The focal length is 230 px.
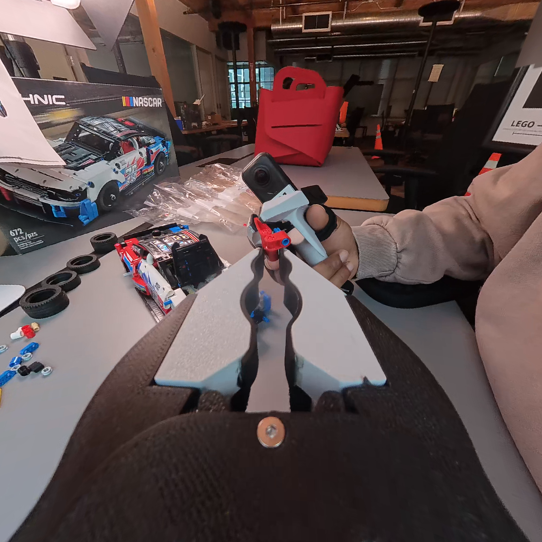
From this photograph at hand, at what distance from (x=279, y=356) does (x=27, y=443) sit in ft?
0.71

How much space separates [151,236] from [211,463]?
1.308 feet

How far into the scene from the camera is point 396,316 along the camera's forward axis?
0.988 ft

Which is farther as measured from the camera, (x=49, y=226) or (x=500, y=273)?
(x=49, y=226)

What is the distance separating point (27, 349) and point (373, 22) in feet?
23.96

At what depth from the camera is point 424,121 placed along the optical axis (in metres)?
3.66

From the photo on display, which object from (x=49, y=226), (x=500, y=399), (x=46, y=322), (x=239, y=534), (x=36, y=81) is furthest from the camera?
(x=49, y=226)

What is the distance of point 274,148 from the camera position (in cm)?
92.6

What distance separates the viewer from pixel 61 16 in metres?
0.42

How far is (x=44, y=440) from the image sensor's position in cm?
18.6

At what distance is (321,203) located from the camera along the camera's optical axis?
0.22 meters

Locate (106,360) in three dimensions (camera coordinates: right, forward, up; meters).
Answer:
(-0.174, 0.247, -0.096)

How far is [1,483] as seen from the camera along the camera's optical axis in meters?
0.16

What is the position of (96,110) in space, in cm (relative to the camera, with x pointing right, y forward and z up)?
(-33.8, 45.7, 31.1)

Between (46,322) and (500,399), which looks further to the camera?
(46,322)

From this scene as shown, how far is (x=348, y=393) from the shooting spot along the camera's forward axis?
0.202ft

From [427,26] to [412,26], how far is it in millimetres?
269

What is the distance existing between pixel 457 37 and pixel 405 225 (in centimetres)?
701.9

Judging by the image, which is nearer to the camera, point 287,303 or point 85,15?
point 287,303

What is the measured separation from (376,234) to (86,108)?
0.57 metres

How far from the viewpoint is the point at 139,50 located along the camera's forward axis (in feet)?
13.18

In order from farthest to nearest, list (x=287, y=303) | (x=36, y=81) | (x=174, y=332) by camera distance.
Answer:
(x=36, y=81) > (x=287, y=303) > (x=174, y=332)

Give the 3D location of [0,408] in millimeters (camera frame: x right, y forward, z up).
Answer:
(-239, 206, -122)
